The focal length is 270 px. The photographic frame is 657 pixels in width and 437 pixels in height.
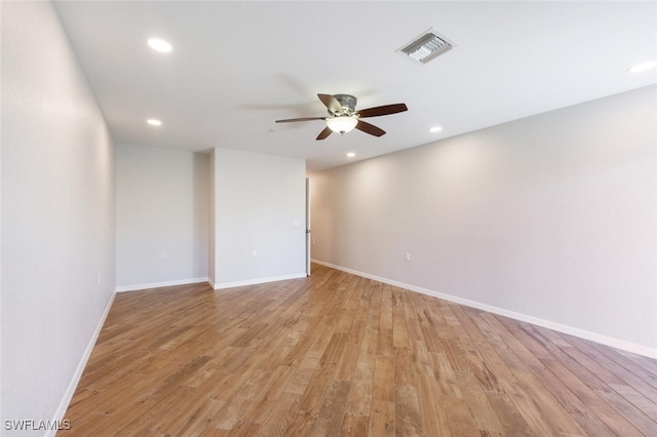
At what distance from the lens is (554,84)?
256 centimetres

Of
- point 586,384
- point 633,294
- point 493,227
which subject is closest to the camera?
point 586,384

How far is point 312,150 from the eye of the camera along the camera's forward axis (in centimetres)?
495

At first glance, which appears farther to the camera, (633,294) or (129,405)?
(633,294)

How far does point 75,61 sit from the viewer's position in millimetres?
2031

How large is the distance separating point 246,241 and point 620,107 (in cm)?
537

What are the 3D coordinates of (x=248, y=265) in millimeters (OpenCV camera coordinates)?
(-1519, 892, 5105)

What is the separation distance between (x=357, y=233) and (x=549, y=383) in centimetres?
419

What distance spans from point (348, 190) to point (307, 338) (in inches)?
157

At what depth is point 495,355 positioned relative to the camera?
259cm

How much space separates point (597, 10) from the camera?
5.45 feet

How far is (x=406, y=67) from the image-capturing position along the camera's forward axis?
223 centimetres

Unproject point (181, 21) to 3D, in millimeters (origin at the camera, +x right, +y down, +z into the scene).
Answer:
(-938, -1258, 1703)

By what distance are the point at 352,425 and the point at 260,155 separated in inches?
180

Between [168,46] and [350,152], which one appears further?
[350,152]

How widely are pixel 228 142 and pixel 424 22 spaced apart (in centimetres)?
350

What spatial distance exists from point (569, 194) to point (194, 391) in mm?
4235

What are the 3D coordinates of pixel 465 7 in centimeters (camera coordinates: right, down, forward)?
(83, -127, 161)

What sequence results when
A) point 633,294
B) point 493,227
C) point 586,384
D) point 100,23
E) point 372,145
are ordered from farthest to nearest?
point 372,145, point 493,227, point 633,294, point 586,384, point 100,23

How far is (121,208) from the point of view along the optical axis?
15.1 feet

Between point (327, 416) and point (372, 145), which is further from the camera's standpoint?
point (372, 145)

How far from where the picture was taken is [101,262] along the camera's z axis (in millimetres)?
3123

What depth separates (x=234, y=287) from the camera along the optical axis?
485 centimetres
